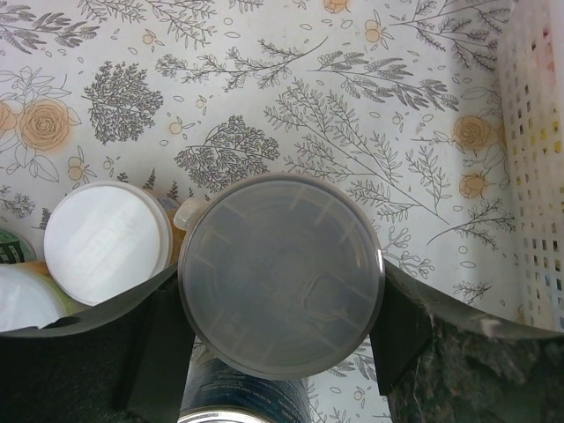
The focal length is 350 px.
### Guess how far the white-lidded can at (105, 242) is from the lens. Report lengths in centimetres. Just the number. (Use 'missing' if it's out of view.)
17.6

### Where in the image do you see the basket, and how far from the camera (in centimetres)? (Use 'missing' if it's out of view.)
(533, 176), 20.9 cm

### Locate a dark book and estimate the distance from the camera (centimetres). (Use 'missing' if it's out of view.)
missing

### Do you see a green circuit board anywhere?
Nope.

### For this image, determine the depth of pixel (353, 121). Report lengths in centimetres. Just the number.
25.6

